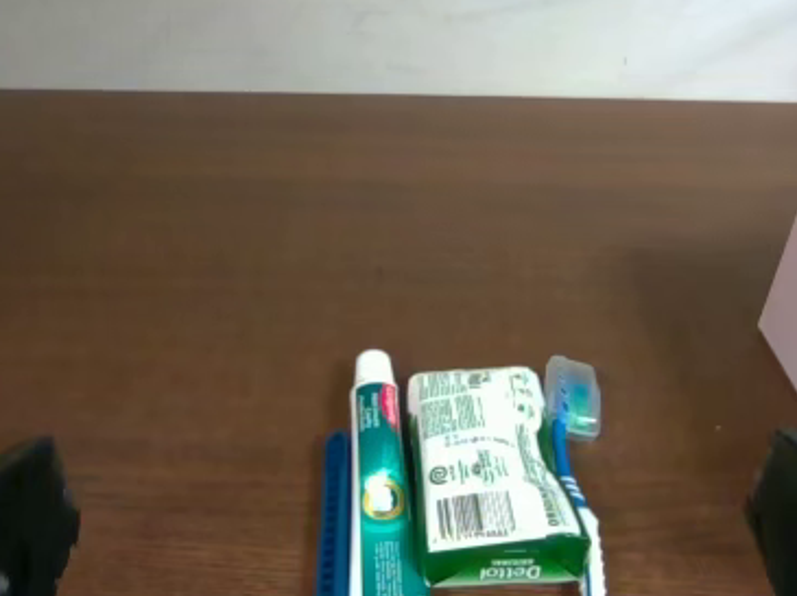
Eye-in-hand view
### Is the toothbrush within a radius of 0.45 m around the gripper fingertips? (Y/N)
Y

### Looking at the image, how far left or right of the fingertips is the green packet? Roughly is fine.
0.03 m right

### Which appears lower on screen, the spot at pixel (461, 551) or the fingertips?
the spot at pixel (461, 551)

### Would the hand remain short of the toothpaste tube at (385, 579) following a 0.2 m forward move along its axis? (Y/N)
N

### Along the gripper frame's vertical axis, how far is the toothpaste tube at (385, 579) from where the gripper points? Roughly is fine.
0.14 m down

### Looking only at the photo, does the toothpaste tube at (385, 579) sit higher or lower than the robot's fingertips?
lower

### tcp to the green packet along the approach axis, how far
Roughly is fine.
0.09 m

